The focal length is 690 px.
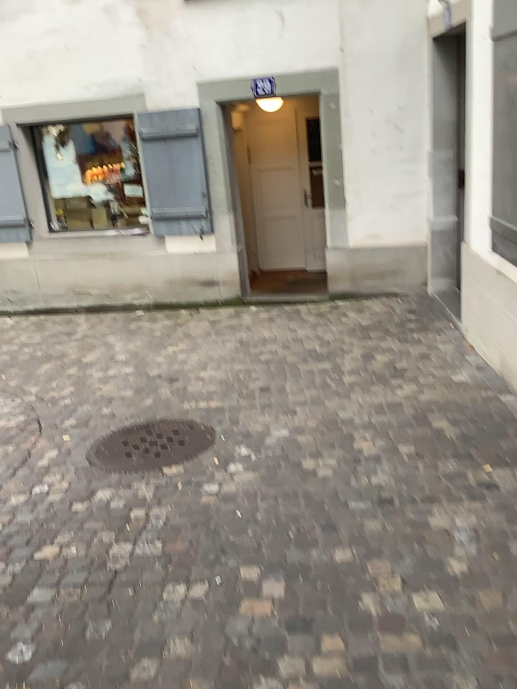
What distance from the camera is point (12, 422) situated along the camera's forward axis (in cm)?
454

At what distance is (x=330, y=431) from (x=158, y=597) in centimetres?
153

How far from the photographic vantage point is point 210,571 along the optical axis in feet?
8.66

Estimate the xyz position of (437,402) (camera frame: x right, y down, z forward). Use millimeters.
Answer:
(1030, 334, 3987)

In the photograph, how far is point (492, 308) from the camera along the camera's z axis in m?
4.46

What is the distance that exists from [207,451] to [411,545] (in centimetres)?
138

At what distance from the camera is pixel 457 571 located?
8.04ft

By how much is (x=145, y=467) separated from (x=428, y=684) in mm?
1993

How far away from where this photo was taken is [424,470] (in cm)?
322

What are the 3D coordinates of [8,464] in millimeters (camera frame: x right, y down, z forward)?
(-1394, 669, 3887)

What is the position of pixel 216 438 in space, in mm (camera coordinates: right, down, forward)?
(-232, 523, 3874)

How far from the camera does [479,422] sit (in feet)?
12.0

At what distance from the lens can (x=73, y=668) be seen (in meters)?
2.21

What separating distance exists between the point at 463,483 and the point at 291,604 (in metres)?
1.06

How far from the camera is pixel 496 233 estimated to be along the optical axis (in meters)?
4.08

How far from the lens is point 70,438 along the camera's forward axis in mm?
4151

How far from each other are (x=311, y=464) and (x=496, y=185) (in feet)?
6.56
